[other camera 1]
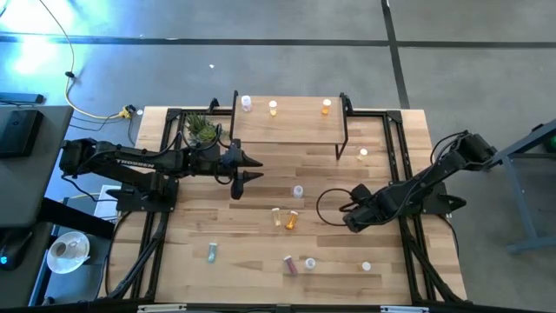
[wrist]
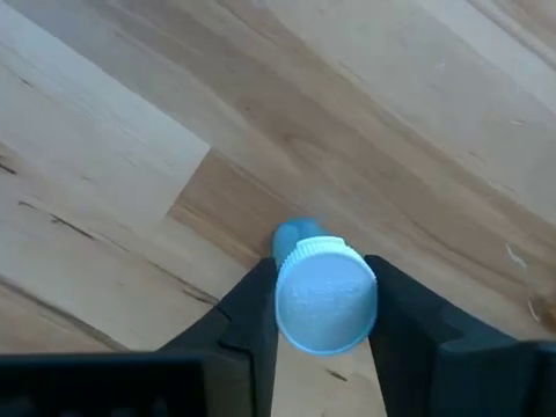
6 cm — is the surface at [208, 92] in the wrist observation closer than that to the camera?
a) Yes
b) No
b
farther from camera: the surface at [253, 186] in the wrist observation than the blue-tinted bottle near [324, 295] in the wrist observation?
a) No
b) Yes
b
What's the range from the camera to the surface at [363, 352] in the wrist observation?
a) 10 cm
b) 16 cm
b
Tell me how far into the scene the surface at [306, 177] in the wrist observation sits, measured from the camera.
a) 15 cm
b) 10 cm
a
